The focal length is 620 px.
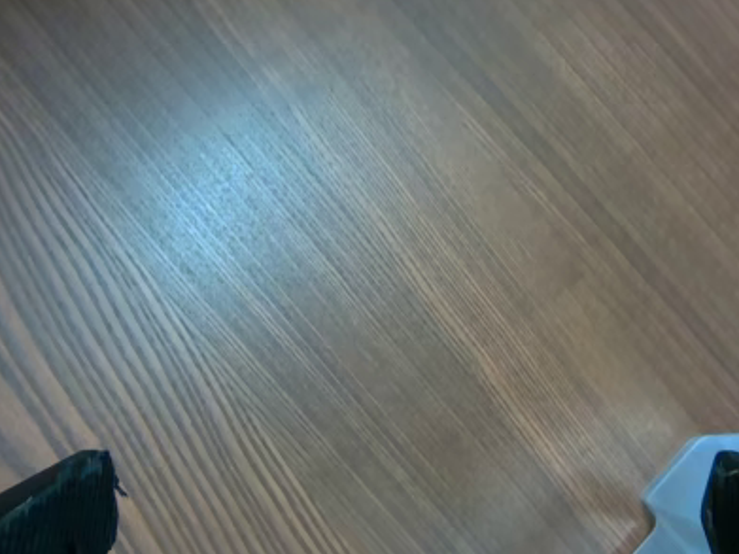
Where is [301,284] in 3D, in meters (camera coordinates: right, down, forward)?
(-0.040, 0.004, 0.373)

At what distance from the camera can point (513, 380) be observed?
0.378 m

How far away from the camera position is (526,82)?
418 mm

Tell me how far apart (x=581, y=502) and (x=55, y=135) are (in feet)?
1.260

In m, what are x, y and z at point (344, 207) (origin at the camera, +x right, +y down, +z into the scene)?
(-0.015, -0.044, 0.385)

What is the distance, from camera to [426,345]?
37.6 centimetres

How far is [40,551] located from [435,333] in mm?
308

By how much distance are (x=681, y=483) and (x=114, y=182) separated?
1.278 ft

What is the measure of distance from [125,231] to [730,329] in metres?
0.396

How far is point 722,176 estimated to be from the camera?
425 mm

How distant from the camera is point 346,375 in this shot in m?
0.367

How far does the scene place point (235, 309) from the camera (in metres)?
0.365

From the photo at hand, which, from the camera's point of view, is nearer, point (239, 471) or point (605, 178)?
point (239, 471)

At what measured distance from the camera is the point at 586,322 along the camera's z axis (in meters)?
0.391

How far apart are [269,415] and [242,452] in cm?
2.5

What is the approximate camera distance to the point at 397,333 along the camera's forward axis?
37.5cm

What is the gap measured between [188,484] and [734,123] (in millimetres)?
445

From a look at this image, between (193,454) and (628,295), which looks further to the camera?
(628,295)

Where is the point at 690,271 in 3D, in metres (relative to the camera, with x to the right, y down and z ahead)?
(0.222, -0.004, 0.408)

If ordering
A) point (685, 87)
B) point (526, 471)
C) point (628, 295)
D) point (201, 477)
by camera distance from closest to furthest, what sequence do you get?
point (201, 477), point (526, 471), point (628, 295), point (685, 87)

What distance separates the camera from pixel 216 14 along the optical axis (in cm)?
39.8

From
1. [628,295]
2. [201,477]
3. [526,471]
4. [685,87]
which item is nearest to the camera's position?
[201,477]

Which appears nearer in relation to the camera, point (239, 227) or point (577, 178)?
point (239, 227)
